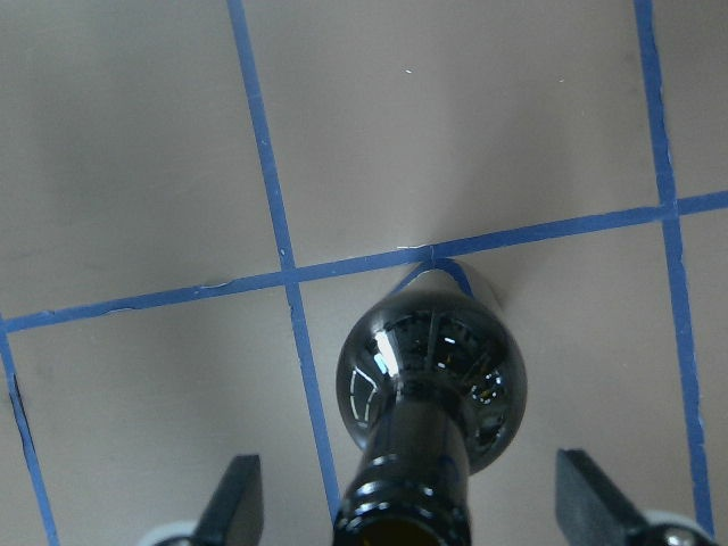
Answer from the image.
Question: Guess how far the spot at pixel (502, 504) is from the lens. Round it.
Answer: 36 centimetres

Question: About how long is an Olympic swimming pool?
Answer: 50 metres

Question: Let me know the depth of the spot at pixel (421, 122). Round it.
Answer: 33 centimetres

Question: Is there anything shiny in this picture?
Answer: Yes, there is a dark, glossy object with bright reflections on it.

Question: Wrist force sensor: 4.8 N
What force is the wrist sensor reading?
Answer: The wrist sensor is reading 4.8 N.

Question: camera to the bottle at (432, 375) distance pls
Round it.
Answer: 17 centimetres

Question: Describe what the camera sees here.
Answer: The camera looks down on a pale, greyish surface divided into large squares by blue lines. A dark, glossy, bottle-like object stands on it, with its narrow end pointing up towards the camera. Parts of a dark gripper show at the bottom left and bottom right.

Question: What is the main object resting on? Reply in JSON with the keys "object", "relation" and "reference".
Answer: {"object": "dark glossy bottle-like object", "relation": "on", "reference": "pale surface with blue lines"}

Question: distance between the spot at pixel (203, 501) and the spot at pixel (502, 504)? Round it.
Answer: 22 centimetres

